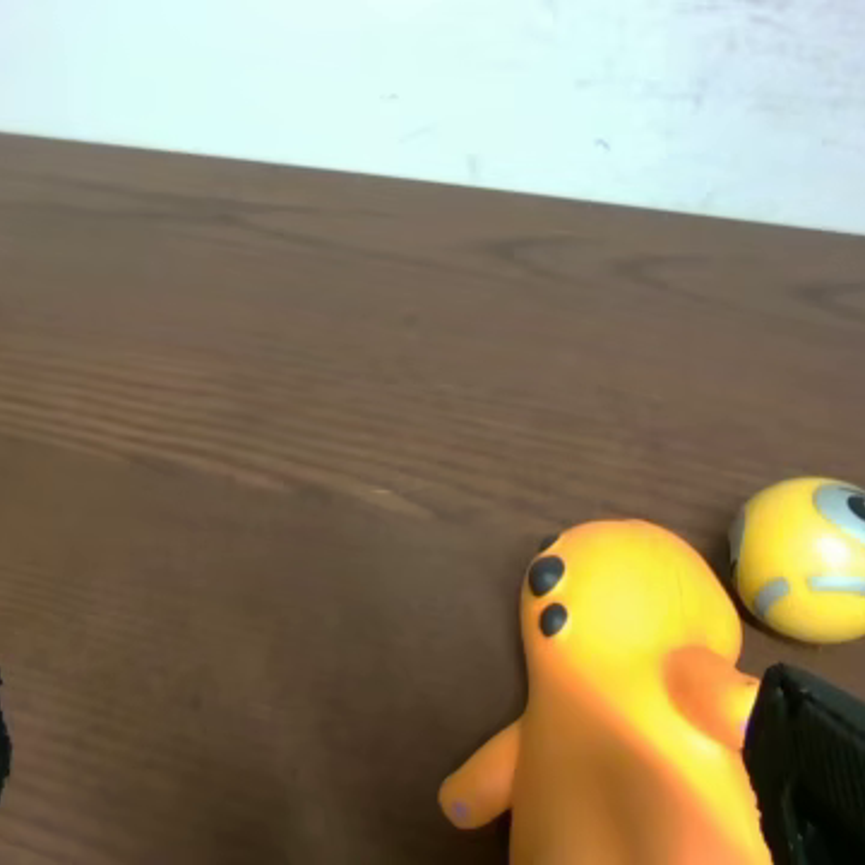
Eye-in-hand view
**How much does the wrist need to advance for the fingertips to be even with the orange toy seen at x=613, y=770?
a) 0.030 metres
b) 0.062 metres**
b

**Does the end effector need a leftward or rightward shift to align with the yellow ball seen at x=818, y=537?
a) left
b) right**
b

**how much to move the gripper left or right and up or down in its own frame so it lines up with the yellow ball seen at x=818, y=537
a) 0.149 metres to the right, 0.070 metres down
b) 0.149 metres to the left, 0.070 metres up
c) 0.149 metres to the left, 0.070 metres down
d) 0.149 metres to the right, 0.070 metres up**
a

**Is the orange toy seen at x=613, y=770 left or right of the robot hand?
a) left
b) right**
b

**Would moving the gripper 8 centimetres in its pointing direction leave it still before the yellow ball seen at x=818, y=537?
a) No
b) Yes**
b

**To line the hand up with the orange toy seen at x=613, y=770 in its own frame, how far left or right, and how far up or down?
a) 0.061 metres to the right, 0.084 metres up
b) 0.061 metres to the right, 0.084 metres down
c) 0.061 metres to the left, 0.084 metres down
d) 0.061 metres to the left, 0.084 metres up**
b

